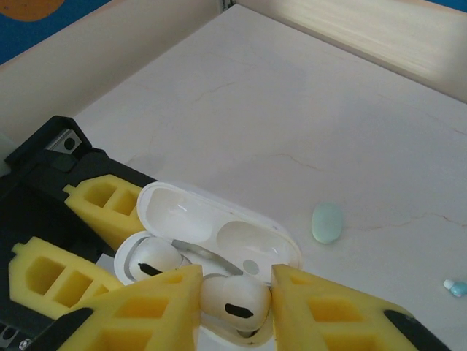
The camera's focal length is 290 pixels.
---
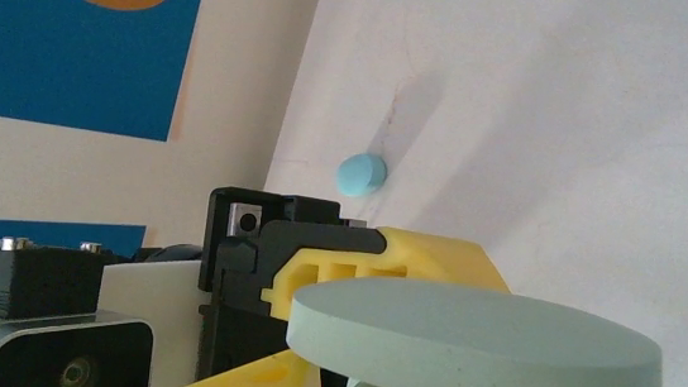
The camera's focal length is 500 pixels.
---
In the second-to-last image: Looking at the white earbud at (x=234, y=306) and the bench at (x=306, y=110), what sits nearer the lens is the white earbud.
